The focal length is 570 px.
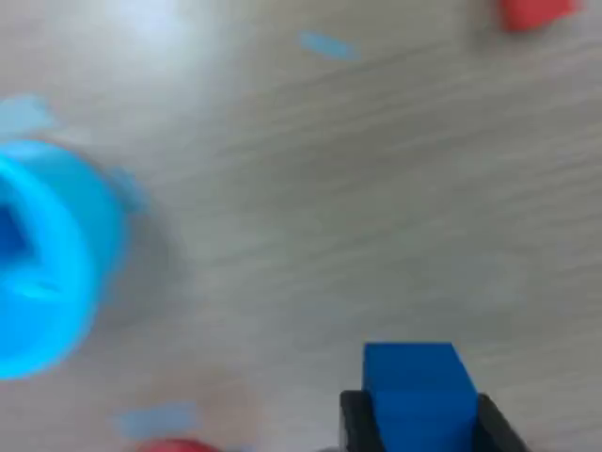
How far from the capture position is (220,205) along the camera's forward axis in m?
0.296

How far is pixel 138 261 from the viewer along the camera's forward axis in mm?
306

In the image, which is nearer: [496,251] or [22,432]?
[496,251]

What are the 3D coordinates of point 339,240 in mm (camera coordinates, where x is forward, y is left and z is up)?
(299, -20, -7)

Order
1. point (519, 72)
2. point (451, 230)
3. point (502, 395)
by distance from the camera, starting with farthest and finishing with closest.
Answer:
point (502, 395)
point (451, 230)
point (519, 72)

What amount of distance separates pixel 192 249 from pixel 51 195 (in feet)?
0.312

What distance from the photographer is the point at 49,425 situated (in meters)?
0.334

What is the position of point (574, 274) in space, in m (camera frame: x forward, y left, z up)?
(0.299, -0.141, -0.024)

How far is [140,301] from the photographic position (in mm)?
312

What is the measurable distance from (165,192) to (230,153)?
40mm

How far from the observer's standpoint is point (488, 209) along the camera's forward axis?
29.2 cm

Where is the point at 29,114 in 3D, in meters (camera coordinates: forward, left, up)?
(0.288, 0.134, 0.056)

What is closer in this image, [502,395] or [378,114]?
[378,114]

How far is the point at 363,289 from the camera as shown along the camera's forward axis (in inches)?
12.03

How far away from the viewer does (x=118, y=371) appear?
0.324m

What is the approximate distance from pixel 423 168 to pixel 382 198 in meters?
0.025

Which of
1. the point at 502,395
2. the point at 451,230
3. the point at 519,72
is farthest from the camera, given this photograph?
the point at 502,395

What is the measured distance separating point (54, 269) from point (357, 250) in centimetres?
15.9

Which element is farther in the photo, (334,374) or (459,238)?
(334,374)

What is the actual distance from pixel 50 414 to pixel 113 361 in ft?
0.171

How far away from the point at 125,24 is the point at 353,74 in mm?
110

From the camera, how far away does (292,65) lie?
27.7 centimetres

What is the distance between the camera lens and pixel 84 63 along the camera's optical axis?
0.280 m
